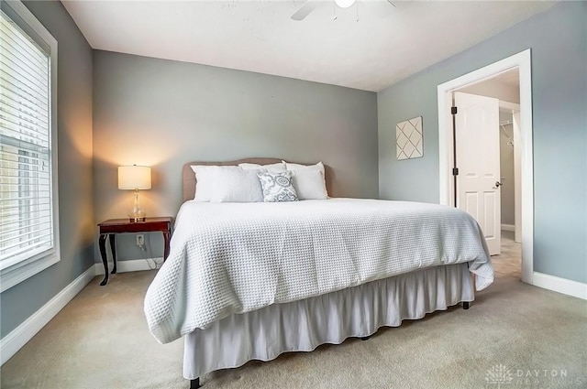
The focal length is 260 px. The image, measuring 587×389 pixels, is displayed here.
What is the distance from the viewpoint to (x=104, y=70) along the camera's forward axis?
110 inches

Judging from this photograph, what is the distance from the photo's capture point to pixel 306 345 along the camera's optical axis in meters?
1.33

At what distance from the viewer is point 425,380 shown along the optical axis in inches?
46.4

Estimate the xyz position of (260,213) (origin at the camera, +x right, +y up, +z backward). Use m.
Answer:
(-0.18, -0.11, -1.48)

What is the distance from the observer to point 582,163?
2043 millimetres

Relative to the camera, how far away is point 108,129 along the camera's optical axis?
281 cm

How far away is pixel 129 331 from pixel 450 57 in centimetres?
399

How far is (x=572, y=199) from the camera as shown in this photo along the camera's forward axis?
211 centimetres

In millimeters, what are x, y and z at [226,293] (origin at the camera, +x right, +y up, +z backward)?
(-283, -416, -1097)

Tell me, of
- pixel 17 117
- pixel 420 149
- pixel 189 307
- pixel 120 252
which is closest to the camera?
pixel 189 307

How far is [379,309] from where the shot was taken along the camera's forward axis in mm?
1551

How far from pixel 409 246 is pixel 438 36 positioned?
228 centimetres

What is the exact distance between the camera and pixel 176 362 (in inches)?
52.6

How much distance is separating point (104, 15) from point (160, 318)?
2565mm

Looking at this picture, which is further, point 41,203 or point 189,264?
point 41,203

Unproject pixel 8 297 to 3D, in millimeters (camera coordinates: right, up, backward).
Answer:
(-1505, -543, -1380)

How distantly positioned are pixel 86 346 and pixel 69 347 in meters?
0.09

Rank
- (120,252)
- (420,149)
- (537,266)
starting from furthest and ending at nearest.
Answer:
1. (420,149)
2. (120,252)
3. (537,266)

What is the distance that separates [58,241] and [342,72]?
3407 millimetres

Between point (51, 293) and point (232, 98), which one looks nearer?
point (51, 293)

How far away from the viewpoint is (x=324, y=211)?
153 centimetres

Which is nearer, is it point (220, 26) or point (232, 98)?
point (220, 26)

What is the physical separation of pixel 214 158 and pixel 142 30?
1404 millimetres
